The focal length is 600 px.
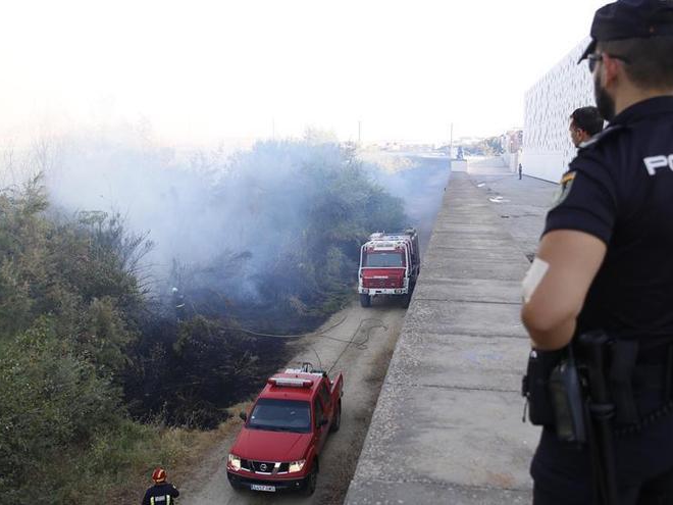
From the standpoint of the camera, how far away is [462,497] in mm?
4641

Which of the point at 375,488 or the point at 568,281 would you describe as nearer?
the point at 568,281

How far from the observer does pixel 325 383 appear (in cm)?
1104

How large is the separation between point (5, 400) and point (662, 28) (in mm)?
8228

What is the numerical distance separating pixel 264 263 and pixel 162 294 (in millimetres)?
5022

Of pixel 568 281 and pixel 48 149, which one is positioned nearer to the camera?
pixel 568 281

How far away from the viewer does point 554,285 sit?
1509 millimetres

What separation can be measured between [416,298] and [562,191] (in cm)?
997

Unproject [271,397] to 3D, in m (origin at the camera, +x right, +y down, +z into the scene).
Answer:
(-1.10, 2.46, 10.19)

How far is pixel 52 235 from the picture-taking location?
49.0 ft

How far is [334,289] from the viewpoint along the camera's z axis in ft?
76.0

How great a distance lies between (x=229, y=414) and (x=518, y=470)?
8787mm

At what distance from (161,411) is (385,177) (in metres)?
39.2

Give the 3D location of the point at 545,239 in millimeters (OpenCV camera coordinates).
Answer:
(538, -34, 1551)

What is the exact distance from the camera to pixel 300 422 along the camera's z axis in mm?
9862

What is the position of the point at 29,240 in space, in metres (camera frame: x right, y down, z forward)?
(-7.10, -0.28, 13.78)

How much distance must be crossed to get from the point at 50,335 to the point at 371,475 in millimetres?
8185

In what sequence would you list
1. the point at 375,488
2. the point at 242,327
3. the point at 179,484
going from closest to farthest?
the point at 375,488, the point at 179,484, the point at 242,327

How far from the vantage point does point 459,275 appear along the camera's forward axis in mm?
13368

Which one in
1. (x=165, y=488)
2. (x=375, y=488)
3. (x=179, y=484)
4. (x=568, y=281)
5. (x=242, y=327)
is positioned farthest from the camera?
(x=242, y=327)

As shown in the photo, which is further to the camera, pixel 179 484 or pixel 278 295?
pixel 278 295

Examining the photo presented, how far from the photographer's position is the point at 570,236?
1.51 m

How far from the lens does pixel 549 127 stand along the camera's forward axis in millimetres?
52789
